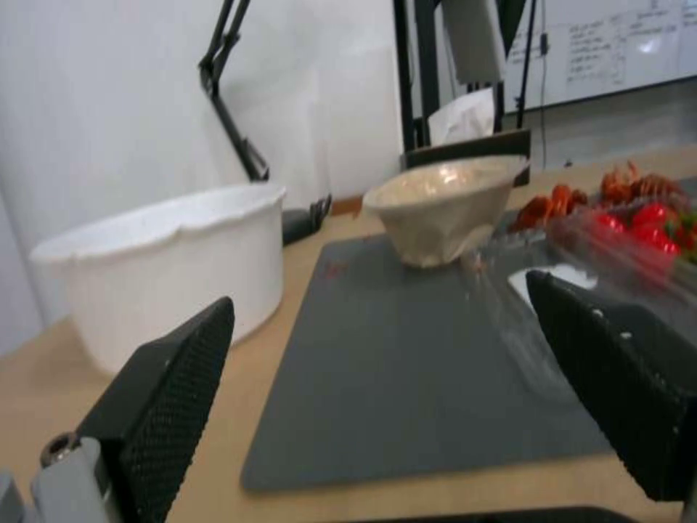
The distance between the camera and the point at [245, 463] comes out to 8.0 inches.
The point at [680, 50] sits 89.4 inches from the camera.
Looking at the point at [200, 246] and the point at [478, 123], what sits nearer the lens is the point at [200, 246].
